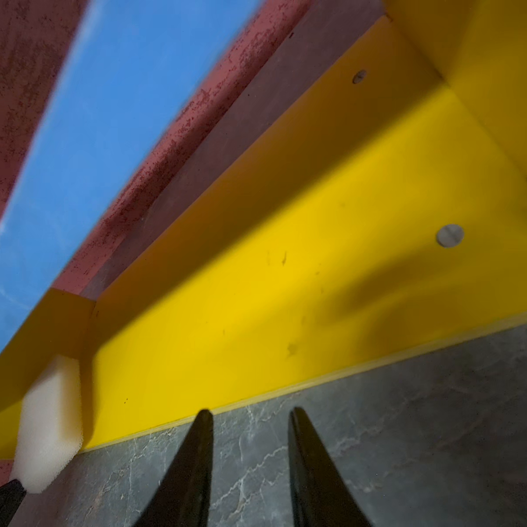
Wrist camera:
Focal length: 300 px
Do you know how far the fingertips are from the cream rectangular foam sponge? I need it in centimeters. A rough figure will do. 31 cm.
